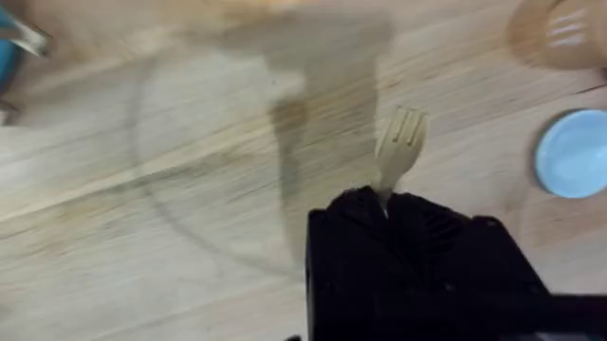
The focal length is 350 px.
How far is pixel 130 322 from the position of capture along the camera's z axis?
1.107 ft

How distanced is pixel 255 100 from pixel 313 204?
105 millimetres

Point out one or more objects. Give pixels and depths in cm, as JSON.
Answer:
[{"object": "small pale wooden fork", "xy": [400, 143], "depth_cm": 19.8}]

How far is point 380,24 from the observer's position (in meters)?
0.279

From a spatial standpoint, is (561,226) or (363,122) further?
(561,226)

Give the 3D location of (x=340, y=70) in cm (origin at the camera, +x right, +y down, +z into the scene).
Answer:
(3.3, -8.6, 28.8)

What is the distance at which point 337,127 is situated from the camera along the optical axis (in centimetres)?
30.0

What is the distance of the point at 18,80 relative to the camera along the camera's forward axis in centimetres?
27.9

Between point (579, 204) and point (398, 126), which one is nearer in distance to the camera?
point (398, 126)

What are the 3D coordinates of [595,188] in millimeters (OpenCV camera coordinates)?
(267, 13, 313)

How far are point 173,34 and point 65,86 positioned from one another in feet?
0.324

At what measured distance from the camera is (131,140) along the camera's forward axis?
29.6cm

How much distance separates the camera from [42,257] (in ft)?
1.044

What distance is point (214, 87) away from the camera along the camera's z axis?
0.287 m

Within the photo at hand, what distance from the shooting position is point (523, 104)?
0.302 metres

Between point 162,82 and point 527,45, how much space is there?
1.001 ft

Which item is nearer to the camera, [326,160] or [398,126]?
[398,126]
